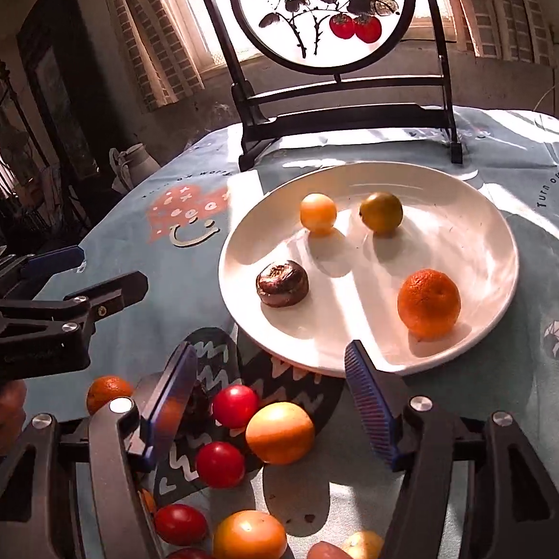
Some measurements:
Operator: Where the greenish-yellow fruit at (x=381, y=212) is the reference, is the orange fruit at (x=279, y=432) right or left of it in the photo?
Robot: left
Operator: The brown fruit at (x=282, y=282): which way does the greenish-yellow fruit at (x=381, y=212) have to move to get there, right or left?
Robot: left
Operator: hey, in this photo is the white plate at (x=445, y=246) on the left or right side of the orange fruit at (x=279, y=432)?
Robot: right
